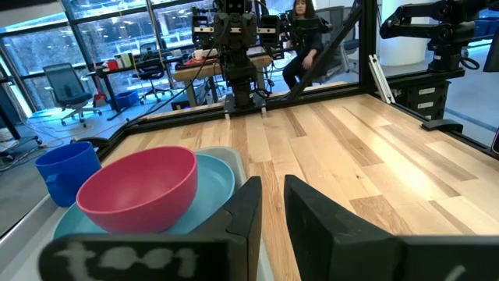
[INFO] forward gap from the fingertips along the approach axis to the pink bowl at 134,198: 22.2 cm
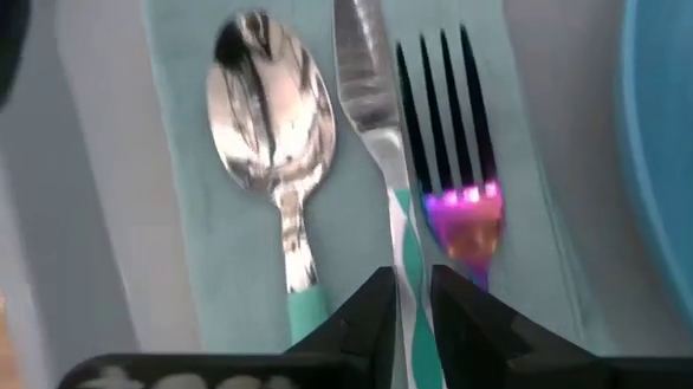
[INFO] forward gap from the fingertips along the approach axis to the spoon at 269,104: 3.2 cm
